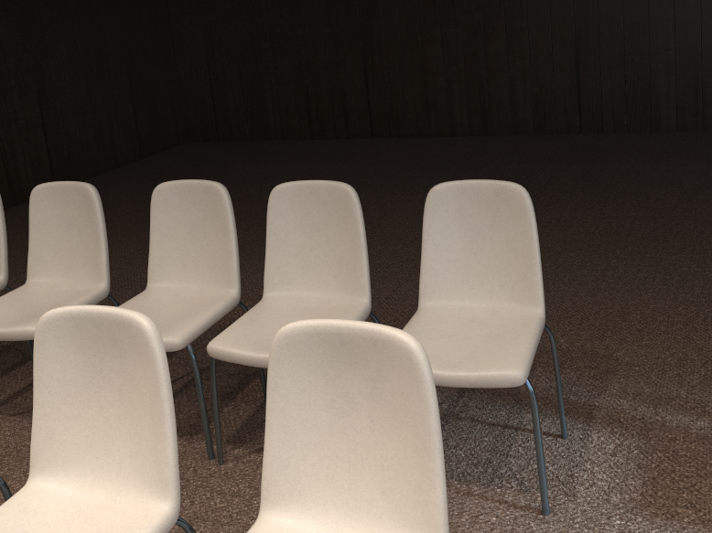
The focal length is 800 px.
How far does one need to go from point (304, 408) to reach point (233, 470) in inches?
47.0

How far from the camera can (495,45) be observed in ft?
24.6

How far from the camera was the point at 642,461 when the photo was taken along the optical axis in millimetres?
2686

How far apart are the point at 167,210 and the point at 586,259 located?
7.68ft

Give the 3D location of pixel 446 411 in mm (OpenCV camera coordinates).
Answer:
(336, 534, 3094)

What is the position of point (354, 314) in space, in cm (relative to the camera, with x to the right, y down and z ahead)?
(0, 16, 283)

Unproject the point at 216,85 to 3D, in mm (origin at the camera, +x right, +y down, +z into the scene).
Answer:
(-1580, -2040, 8883)

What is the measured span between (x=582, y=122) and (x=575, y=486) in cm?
544

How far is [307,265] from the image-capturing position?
304cm

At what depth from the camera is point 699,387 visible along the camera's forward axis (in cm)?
307

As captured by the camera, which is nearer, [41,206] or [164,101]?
[41,206]

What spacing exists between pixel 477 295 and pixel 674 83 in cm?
516

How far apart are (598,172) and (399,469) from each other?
4.85 metres

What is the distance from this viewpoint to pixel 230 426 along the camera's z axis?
10.4ft

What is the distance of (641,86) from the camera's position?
7118 millimetres

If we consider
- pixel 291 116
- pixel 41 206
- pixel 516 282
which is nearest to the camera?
pixel 516 282

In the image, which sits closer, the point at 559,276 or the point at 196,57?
the point at 559,276

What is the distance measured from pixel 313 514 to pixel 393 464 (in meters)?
0.22

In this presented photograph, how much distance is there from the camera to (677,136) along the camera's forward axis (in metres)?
6.96

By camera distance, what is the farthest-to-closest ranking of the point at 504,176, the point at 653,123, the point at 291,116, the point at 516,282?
the point at 291,116, the point at 653,123, the point at 504,176, the point at 516,282

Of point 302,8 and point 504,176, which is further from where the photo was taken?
point 302,8

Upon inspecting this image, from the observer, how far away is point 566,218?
5112 mm

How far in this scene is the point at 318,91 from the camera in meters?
8.41
